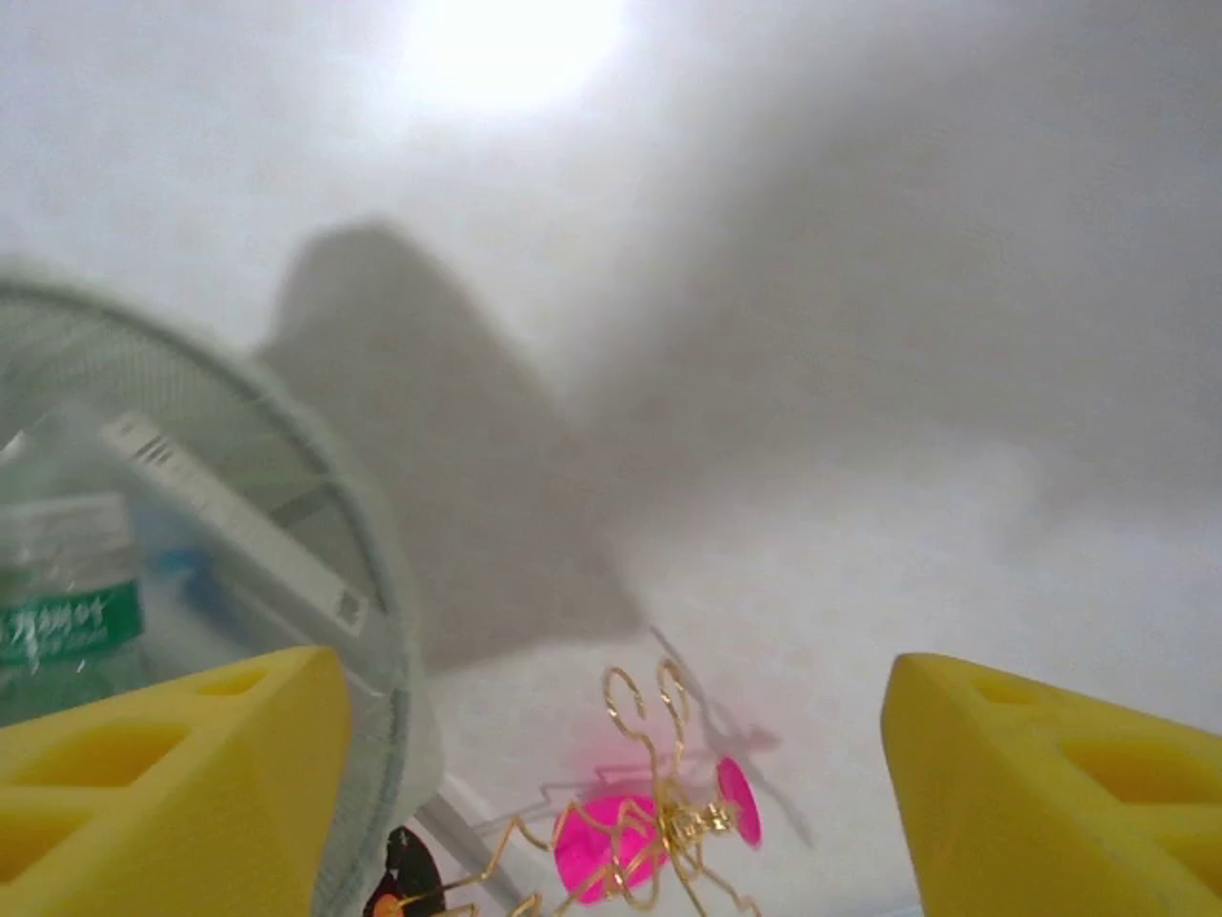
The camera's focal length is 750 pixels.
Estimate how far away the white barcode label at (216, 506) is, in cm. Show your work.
Actual span ≈ 12.8 cm
Opposite edges: (112, 421), (364, 627)
Span in the image = √((364 − 112)² + (627 − 421)²) = 325 px
Distance = focal length × actual span ÷ span in the image = 750 × 12.8 ÷ 325 = 29.5 cm
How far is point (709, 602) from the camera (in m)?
0.60
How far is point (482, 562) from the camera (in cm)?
60.0
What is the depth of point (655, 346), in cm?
50.0
